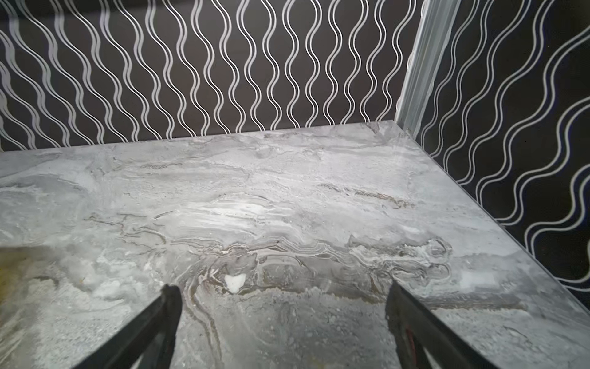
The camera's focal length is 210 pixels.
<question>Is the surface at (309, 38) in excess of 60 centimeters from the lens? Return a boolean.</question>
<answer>False</answer>
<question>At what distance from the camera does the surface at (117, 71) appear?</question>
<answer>I'd estimate 16.1 inches.</answer>
